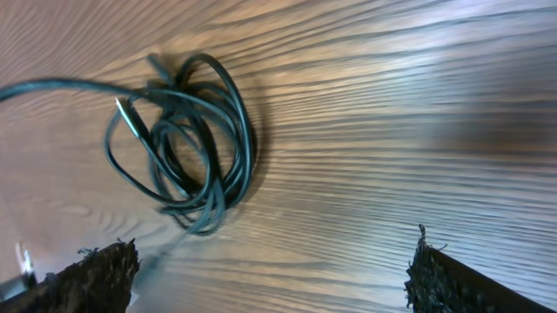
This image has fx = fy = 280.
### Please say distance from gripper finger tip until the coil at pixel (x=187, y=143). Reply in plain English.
158 millimetres.

